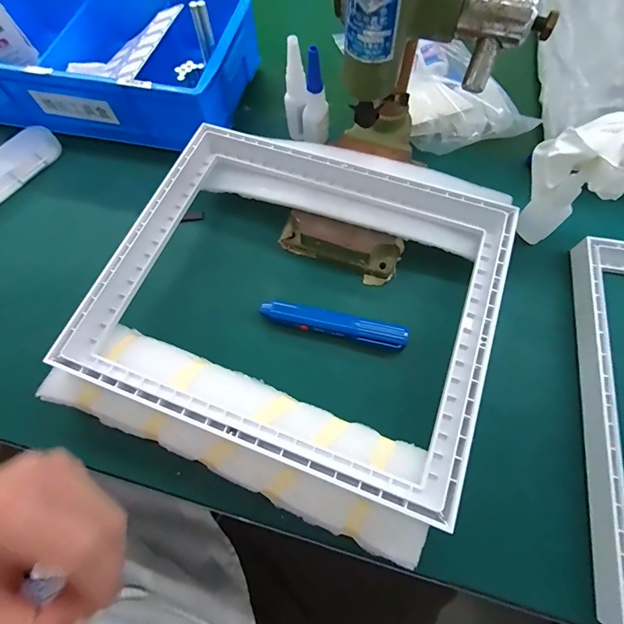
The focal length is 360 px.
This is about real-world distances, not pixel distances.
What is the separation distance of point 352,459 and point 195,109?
1.241ft

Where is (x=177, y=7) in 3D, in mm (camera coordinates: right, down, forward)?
(-165, -373, 436)

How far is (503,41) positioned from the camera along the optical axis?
22.2 centimetres

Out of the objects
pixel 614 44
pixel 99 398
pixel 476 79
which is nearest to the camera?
pixel 476 79

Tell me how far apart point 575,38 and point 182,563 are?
72.4 cm

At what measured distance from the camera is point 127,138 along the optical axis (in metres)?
0.45

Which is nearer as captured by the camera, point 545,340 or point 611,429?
point 611,429

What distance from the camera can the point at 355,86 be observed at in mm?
258

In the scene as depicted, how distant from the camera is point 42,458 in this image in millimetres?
194

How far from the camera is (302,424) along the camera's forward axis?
0.28m

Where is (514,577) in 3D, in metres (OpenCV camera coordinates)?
(0.175, 0.230, 0.308)

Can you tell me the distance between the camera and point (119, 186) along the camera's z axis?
1.489 feet

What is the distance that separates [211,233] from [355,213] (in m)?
0.16

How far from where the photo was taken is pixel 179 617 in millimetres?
373

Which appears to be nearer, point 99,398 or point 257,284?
point 99,398

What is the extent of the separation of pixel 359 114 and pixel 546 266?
0.827ft

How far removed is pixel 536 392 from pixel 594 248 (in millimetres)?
152

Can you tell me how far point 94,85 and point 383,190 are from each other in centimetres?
32.8

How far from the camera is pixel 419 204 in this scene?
35.0 cm

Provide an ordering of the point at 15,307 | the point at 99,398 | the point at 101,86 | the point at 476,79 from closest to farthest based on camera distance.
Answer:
the point at 476,79 < the point at 99,398 < the point at 101,86 < the point at 15,307

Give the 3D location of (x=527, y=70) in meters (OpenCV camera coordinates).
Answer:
(0.297, -0.332, 0.488)

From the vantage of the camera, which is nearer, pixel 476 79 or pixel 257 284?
pixel 476 79

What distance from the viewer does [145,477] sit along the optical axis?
0.31 meters
